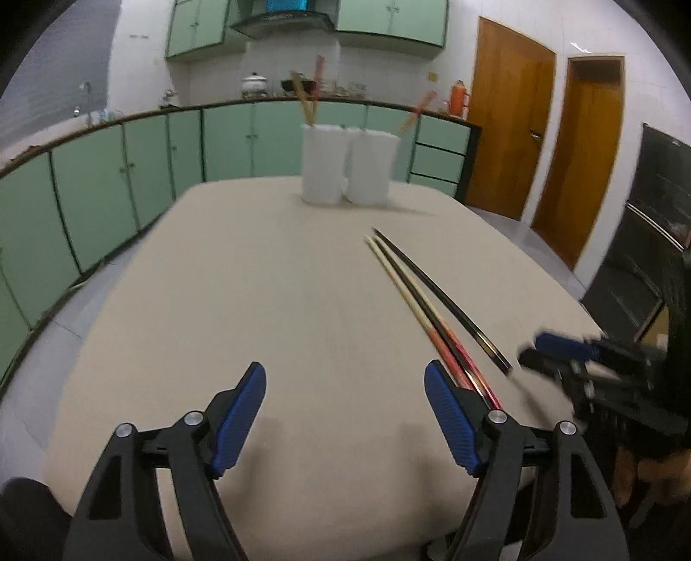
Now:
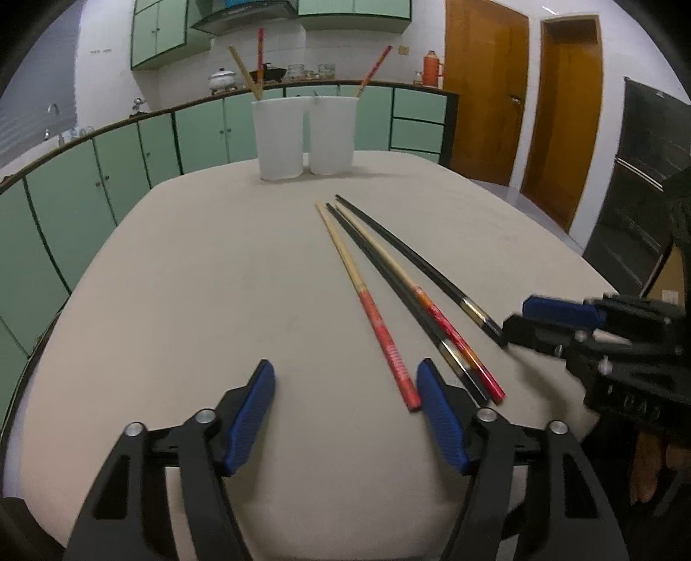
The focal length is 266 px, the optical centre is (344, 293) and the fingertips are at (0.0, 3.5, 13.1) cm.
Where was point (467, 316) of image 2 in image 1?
[479, 346]
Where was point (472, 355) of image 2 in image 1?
[484, 379]
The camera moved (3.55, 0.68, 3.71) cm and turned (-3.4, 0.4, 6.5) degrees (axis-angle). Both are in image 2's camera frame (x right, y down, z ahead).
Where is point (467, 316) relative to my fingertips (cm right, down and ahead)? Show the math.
Same point in image 1: (479, 346)
Lens distortion: too large to triangulate
Estimated depth ≈ 16.1 cm
Right of the camera ≈ 8.0 cm
Down from the camera ≈ 1.5 cm
From the fingertips = (right, down, depth) - fingertips = (8.0, 1.5, 16.1) - (0.0, 3.5, 13.1) = (8.0, -2.0, 3.0) cm
Is that point where the fingertips would close? no
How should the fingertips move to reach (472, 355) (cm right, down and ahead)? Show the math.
Same point in image 1: (484, 379)
Lens distortion: too large to triangulate
Estimated depth ≈ 13.0 cm
Right of the camera ≈ 6.9 cm
Down from the camera ≈ 3.3 cm
From the fingertips = (right, down, depth) - fingertips = (6.9, 3.3, 13.0) - (0.0, 3.5, 13.1) = (6.9, -0.2, -0.1) cm
Is that point where the fingertips would close? no
